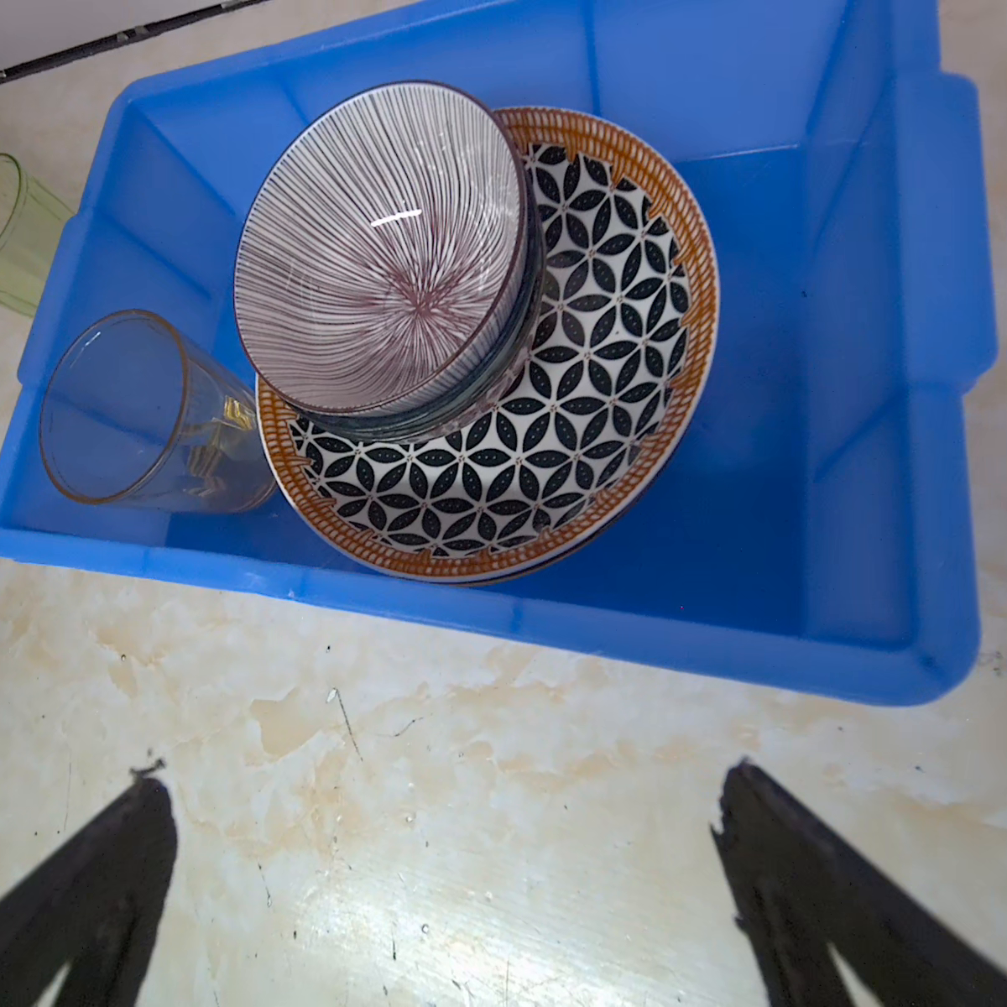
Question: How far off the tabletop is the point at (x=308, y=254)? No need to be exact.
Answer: About 10 cm.

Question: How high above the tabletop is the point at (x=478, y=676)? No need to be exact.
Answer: About 0 cm.

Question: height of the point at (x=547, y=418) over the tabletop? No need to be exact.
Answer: About 3 cm.

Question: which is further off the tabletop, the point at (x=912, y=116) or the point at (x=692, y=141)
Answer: The point at (x=912, y=116).

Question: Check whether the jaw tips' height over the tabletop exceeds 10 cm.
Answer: Yes.

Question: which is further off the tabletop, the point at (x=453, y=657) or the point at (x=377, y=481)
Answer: The point at (x=377, y=481).

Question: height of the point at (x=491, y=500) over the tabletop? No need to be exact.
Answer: About 4 cm.

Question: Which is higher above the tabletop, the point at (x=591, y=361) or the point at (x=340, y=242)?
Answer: The point at (x=340, y=242).

